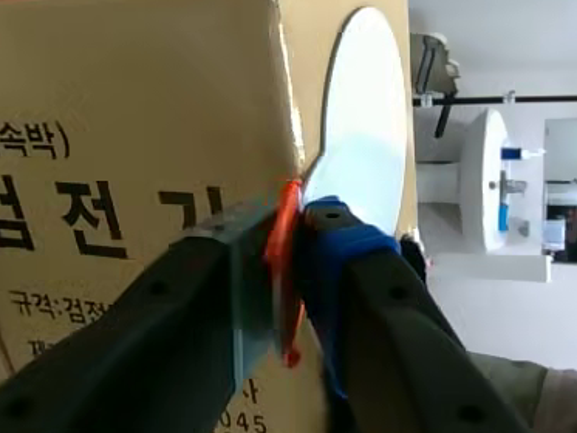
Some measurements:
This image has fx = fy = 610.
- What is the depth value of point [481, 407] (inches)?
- 2.6 in
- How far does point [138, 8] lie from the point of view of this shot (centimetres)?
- 11.9 cm
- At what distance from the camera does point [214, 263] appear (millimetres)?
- 94 mm
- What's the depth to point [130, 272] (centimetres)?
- 15.1 cm
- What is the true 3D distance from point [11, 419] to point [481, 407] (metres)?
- 0.049 m
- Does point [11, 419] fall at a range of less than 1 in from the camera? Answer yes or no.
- no
